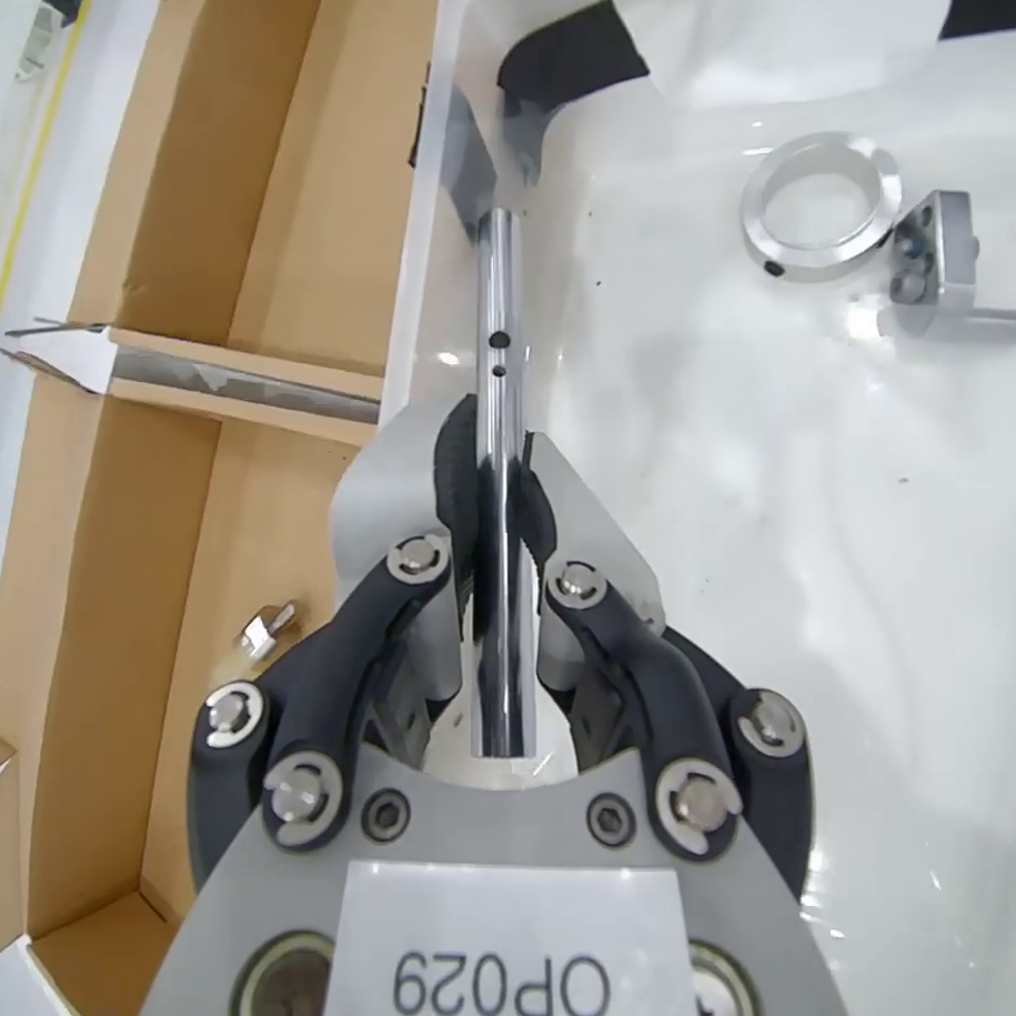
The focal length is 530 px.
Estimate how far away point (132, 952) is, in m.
0.267
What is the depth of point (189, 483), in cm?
30.3
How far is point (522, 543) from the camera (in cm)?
12.5
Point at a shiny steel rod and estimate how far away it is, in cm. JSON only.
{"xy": [503, 726], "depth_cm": 11.5}
